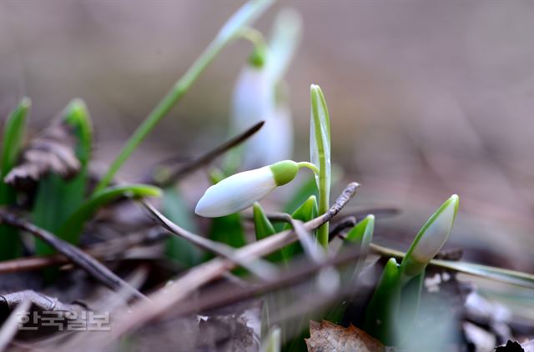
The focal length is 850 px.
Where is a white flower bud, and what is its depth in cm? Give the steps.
Pixel: (244, 189)
Edge pixels: (194, 211), (297, 165)
Size in the image = sqrt((297 - 194)^2 + (211 - 165)^2) = 113 px
Actual size ≈ 2.2 cm
Distance from the camera = focal length * actual size / size in the image = 850 * 2.2 / 113 = 16.5 cm
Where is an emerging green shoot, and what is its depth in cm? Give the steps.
Pixel: (321, 153)
Edge pixels: (314, 84), (324, 248)
Size in the image = sqrt((324 - 314)^2 + (248 - 84)^2) = 164 px
Actual size ≈ 3.3 cm
Distance from the camera = focal length * actual size / size in the image = 850 * 3.3 / 164 = 17.1 cm
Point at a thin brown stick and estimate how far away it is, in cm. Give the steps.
Pixel: (218, 270)
Edge pixels: (110, 335), (358, 185)
Size in the image = sqrt((358 - 110)^2 + (335 - 185)^2) = 290 px
Actual size ≈ 5.8 cm
Distance from the camera = focal length * actual size / size in the image = 850 * 5.8 / 290 = 17.0 cm
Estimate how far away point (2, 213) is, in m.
0.215
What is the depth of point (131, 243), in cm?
23.0
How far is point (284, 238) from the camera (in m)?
0.173
